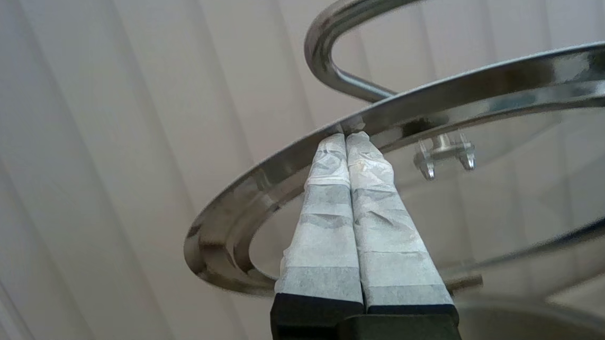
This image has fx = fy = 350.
Q: The handle near (348, 19) is it farther from camera than the surface at (58, 68)?
A: No
Q: Estimate how far from the lens the surface at (44, 156) is. Reply in plain English.
A: Its depth is about 338 millimeters.
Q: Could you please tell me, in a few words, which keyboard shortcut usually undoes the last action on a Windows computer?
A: Ctrl + Z
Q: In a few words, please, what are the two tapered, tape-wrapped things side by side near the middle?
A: The gripper's fingers
Q: From the camera's point of view, which is nearer: the surface at (251, 336) or the surface at (112, 110)? Reply in plain English.
A: That would be the surface at (112, 110).
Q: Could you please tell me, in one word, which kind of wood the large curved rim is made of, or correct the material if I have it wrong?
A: Metal
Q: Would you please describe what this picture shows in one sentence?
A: Two tape-wrapped gripper fingers reach up to a shiny, curved metal rim, with a bent metal rod above it and a pale, striped surface in the background.
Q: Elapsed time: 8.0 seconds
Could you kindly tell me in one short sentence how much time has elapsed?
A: The elapsed time is 8.0 seconds.
